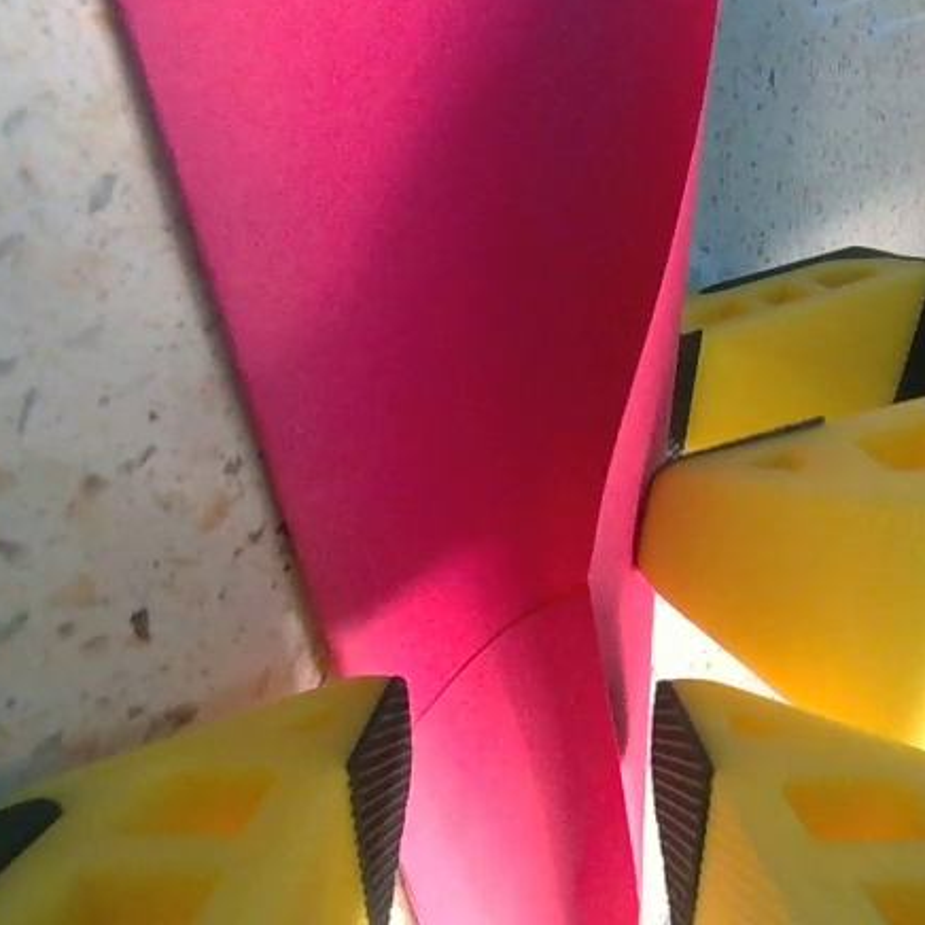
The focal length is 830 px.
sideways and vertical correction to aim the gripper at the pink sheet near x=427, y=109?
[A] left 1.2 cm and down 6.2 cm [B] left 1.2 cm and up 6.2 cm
[B]
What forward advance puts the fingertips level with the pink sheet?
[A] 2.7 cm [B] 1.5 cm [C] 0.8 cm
[A]
